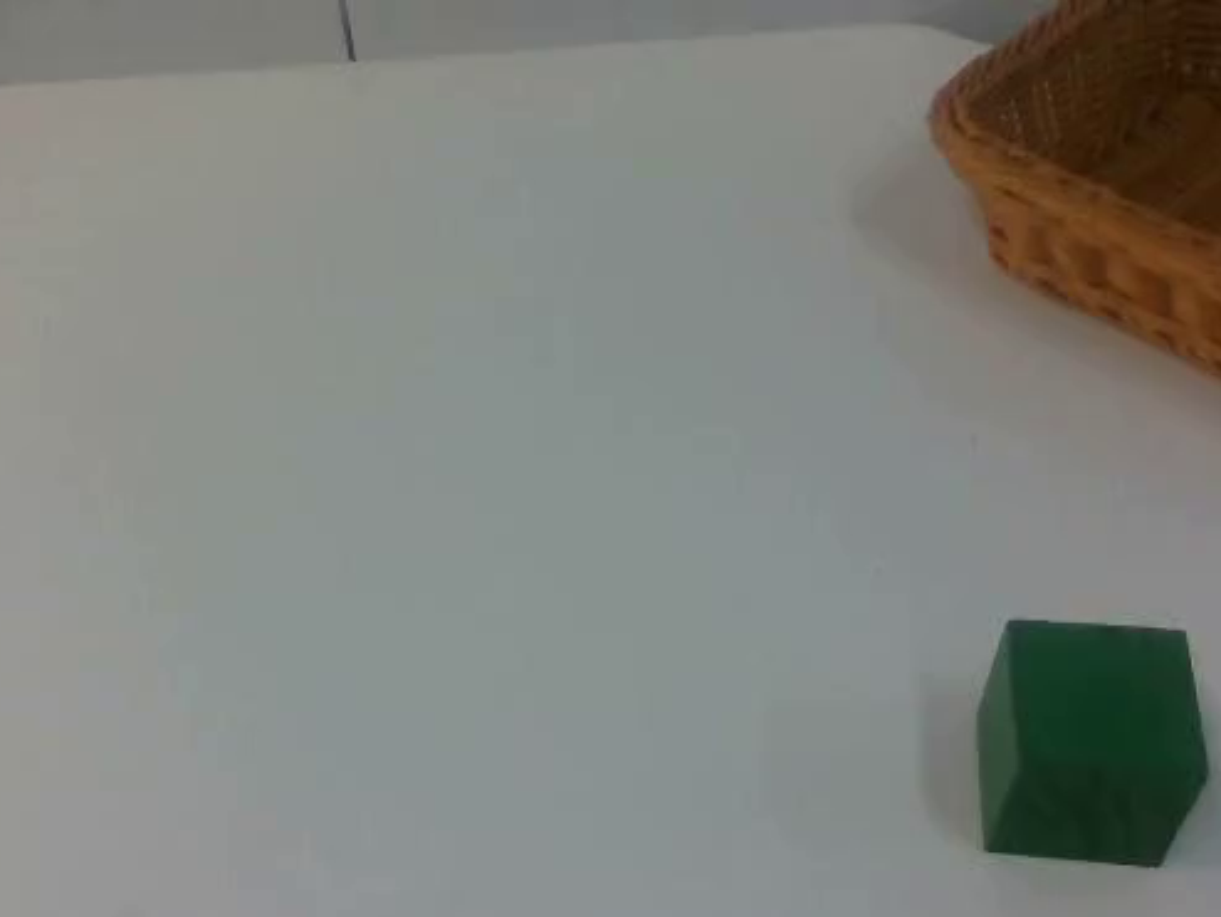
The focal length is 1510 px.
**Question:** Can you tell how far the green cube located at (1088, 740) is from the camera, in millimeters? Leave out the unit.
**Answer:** 409

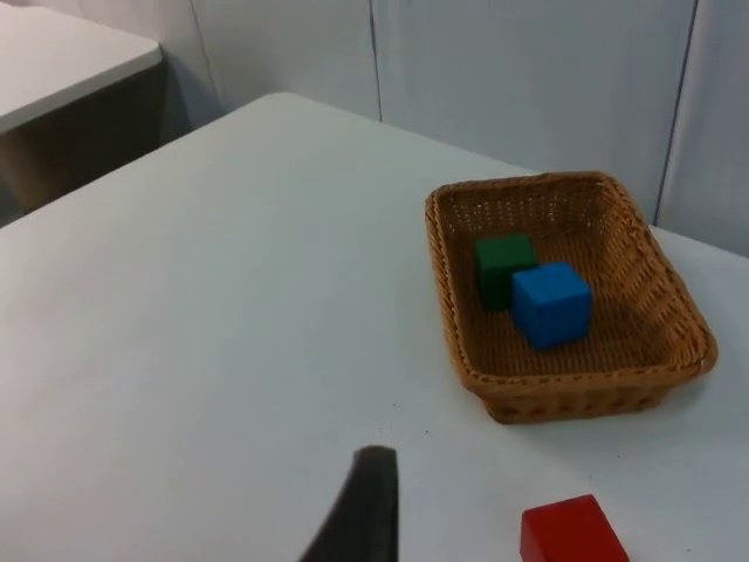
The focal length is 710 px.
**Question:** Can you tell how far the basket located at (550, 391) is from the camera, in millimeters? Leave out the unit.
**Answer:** 516

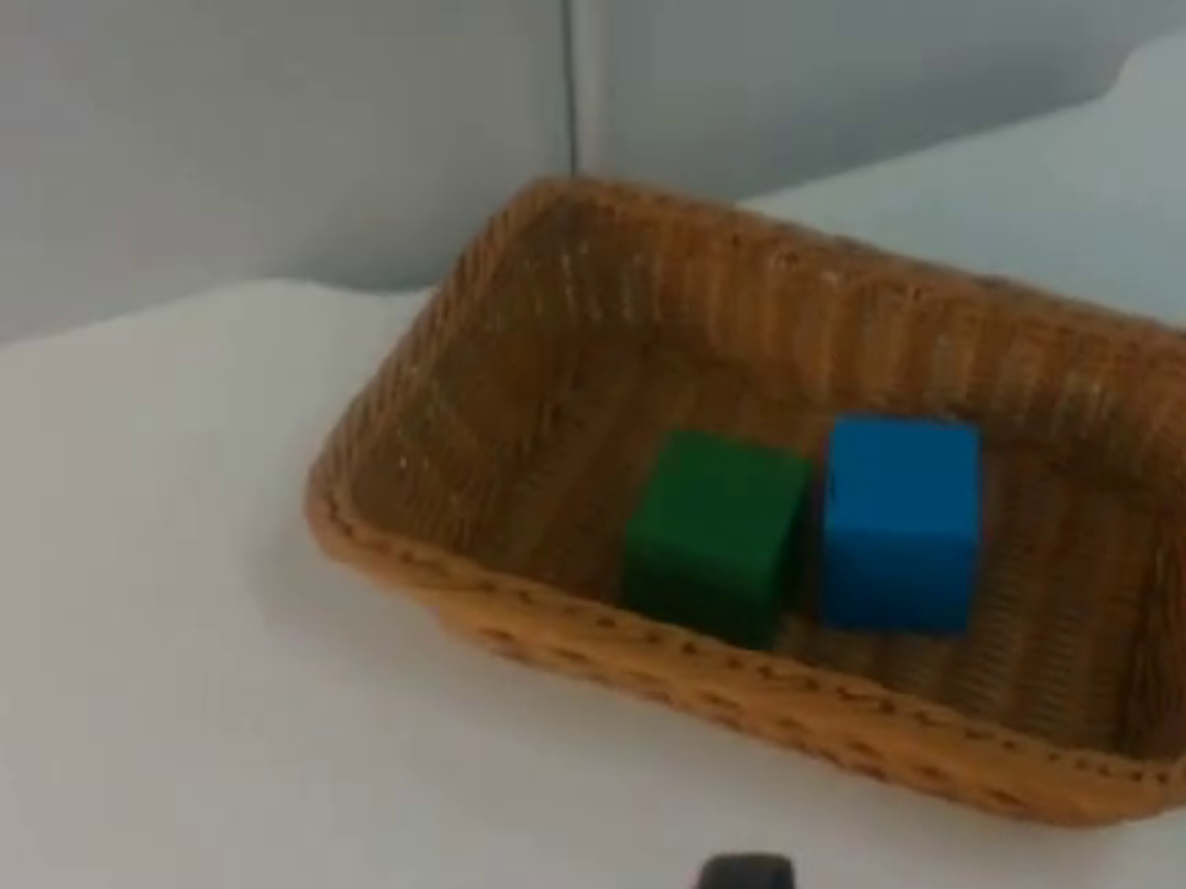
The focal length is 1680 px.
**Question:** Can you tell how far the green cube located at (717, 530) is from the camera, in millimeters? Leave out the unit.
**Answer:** 518

